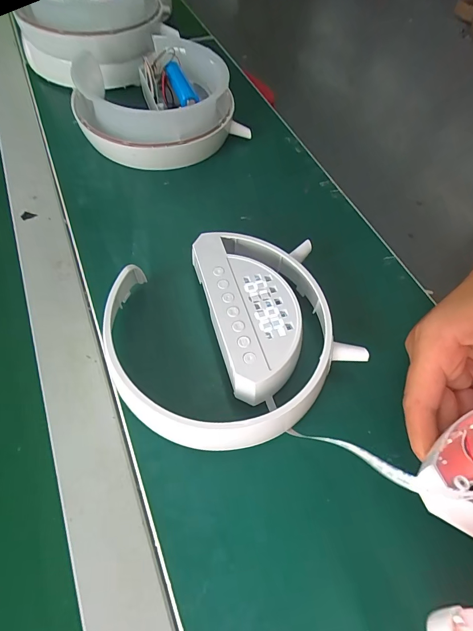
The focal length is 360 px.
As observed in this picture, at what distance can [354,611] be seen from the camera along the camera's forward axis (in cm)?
18.2

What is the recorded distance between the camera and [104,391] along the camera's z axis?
234 millimetres

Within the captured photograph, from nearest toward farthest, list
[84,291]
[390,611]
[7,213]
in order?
[390,611], [84,291], [7,213]

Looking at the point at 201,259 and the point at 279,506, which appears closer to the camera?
the point at 279,506

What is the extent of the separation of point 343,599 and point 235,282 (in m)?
0.19

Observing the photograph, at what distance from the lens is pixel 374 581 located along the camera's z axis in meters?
0.19

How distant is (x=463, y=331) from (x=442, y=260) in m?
1.23

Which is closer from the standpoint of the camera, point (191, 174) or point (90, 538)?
point (90, 538)

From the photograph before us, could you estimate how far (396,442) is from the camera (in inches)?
8.93

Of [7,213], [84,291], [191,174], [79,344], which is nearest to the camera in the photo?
[79,344]

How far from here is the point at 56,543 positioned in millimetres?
199

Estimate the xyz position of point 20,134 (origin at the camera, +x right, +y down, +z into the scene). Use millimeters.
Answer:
(-224, -187, 373)

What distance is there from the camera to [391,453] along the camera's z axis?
0.22 m

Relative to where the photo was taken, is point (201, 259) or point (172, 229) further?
point (172, 229)

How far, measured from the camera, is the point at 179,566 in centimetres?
18.9

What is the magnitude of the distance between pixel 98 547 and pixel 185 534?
0.148 feet

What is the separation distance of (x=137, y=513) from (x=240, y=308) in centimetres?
13.3

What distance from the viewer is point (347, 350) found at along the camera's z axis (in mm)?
234

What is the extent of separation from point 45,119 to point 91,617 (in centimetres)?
44.7

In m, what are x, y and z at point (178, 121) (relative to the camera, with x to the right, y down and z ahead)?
(-0.053, -0.179, 0.332)

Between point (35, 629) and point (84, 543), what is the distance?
0.04 meters

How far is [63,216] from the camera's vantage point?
1.031 ft

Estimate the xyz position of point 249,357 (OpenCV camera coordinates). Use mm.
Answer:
(8, 25, 219)
